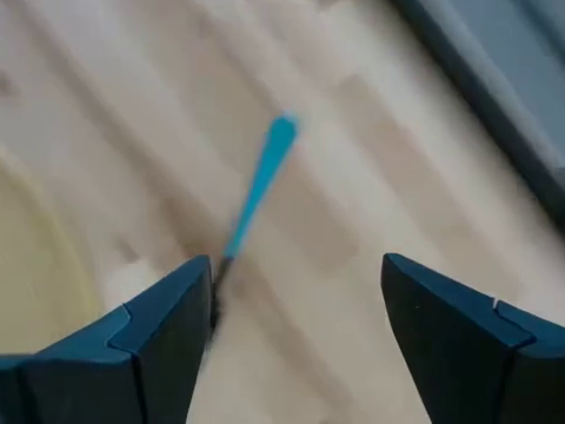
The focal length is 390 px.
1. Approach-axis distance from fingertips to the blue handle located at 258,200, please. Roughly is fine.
About 17 centimetres.
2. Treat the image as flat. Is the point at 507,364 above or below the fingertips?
In the image, the point at 507,364 is below the fingertips.
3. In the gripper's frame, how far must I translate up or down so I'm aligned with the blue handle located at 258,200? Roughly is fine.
You'd move 4 centimetres down.
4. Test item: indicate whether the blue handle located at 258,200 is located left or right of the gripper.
I'd say left.
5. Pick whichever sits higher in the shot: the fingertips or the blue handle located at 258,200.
In the shot, the blue handle located at 258,200 appears higher than the fingertips.
